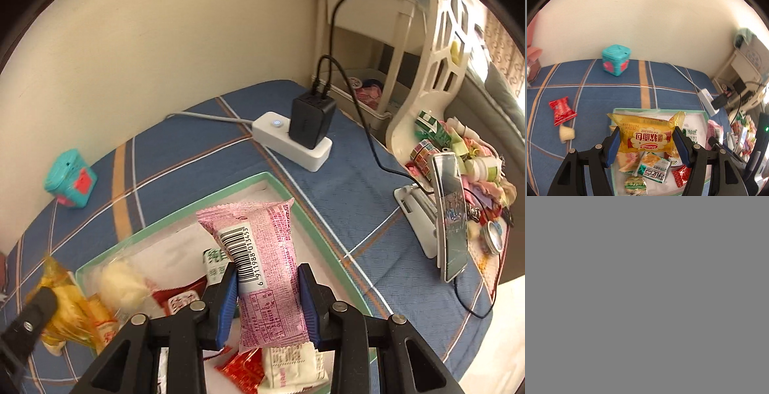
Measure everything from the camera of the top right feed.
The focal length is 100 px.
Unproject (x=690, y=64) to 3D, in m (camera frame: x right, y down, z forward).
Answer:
(0.223, -0.177, 0.447)

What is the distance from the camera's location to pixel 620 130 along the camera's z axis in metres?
0.101

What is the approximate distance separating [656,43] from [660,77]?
14.8cm

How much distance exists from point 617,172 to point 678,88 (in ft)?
1.082

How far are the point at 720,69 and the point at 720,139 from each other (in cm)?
52.4

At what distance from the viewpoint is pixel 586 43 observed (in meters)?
0.277

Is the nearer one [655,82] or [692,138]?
[692,138]

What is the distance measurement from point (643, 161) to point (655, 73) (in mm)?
299

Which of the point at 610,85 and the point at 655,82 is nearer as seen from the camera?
the point at 610,85

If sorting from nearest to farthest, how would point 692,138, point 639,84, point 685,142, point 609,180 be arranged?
point 685,142
point 609,180
point 692,138
point 639,84

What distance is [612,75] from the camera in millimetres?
308

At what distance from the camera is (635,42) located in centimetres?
32.7

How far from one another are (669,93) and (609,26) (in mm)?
331

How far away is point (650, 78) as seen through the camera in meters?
0.336

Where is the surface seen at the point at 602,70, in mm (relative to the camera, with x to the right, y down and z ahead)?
(-164, -103, 312)

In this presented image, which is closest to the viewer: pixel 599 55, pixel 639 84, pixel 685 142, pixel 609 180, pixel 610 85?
pixel 685 142

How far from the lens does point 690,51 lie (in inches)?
14.90

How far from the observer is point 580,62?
31.5 centimetres

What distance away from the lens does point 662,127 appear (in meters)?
0.103

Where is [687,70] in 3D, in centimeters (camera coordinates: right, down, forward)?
(20.0, -14.3, 44.6)

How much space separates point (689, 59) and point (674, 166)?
0.454 meters

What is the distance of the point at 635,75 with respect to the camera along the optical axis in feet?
1.082

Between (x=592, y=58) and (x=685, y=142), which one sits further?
(x=592, y=58)
